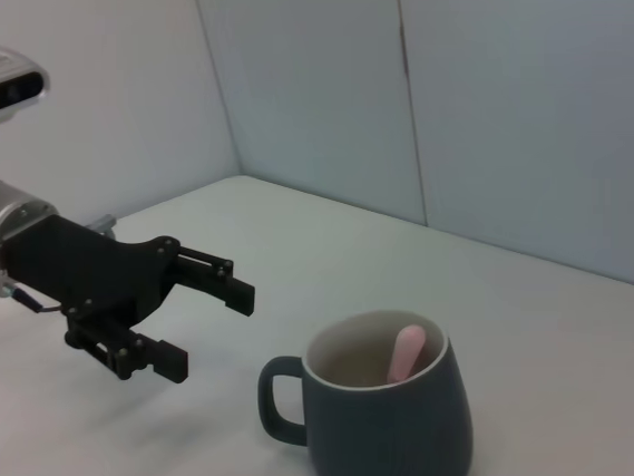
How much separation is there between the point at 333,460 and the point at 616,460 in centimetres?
15.6

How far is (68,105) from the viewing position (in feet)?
2.78

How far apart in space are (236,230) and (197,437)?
14.48 inches

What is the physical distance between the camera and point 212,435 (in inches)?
17.94

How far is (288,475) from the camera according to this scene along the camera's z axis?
40.8 cm

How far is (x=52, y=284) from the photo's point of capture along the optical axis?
0.42 meters

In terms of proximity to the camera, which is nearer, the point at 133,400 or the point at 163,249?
the point at 163,249

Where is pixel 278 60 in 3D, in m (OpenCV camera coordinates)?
(-0.045, -0.206, 0.784)

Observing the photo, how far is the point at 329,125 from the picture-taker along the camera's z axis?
2.485 feet

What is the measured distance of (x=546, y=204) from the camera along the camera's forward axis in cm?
56.0

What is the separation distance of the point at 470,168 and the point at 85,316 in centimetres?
36.4

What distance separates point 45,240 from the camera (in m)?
0.44

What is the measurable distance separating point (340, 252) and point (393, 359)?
313mm

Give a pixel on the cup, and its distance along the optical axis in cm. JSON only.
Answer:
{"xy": [392, 420], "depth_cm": 33.7}

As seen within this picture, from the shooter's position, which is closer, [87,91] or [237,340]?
[237,340]

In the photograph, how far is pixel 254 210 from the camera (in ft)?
2.79

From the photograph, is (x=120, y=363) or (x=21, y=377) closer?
(x=120, y=363)

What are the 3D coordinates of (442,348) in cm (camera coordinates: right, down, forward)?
(6.5, 5.7, 35.0)
